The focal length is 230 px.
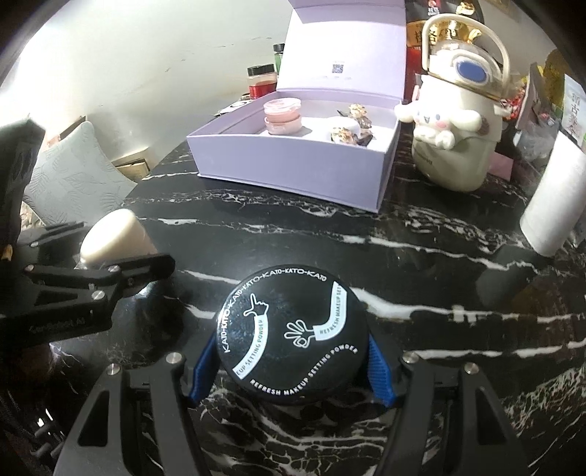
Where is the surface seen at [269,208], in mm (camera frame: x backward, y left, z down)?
(-206, 20, -42)

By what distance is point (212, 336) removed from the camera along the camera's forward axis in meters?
0.09

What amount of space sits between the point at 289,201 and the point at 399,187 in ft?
0.38

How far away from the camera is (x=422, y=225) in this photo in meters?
0.17

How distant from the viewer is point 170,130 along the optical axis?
64.6 cm

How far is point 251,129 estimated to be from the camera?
31.5 cm

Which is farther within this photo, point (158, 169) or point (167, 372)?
point (158, 169)

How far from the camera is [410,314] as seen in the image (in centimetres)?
12.7

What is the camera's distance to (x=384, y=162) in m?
0.15

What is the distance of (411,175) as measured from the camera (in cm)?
21.9

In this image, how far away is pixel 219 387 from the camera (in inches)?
4.45

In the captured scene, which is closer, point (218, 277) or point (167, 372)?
point (167, 372)

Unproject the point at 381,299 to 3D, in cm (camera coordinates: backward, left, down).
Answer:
(-13.7, -5.9, 3.0)

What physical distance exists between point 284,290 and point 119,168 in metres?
1.16

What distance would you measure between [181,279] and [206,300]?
1.34 inches

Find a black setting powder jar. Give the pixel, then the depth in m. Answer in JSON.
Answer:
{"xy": [293, 333], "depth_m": 0.090}

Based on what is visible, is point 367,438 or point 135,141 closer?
point 367,438

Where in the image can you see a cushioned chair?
(73, 183)

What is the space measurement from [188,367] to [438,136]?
236 millimetres
